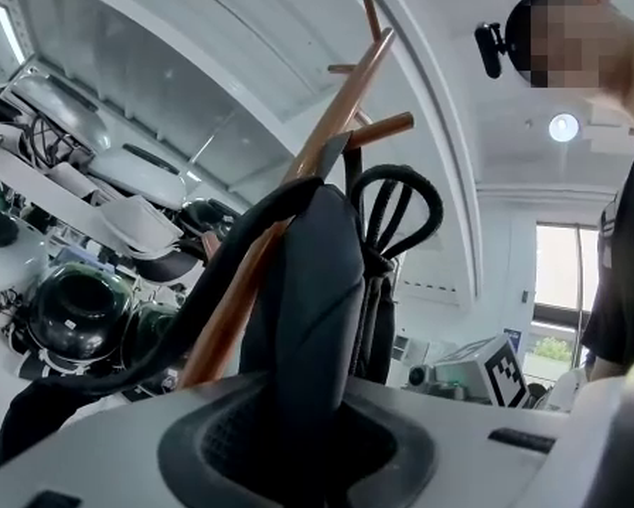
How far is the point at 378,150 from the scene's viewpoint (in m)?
1.508

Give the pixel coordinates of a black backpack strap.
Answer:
[304,319]

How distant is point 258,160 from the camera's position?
70.3 cm

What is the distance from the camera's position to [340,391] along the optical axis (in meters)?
0.075

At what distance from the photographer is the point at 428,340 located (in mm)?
3659

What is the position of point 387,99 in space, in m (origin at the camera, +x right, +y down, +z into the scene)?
(0.425, -0.904, 1.104)

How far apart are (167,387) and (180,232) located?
40.1 centimetres

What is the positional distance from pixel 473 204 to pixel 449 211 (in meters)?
0.432

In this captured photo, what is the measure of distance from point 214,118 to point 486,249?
4.892 meters

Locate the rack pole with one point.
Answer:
(316,145)

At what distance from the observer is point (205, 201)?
63.4cm

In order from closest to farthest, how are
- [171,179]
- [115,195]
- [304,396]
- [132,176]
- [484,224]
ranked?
[304,396] < [115,195] < [132,176] < [171,179] < [484,224]

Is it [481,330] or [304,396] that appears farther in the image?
[481,330]

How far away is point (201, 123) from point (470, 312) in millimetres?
4576

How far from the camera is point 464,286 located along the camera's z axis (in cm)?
281.1

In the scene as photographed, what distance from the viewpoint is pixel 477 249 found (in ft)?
7.965

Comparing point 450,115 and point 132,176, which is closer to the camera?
point 132,176

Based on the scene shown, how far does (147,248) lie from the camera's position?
0.977 feet

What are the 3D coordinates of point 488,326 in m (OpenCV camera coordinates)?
(3.072, 1.212, 3.178)
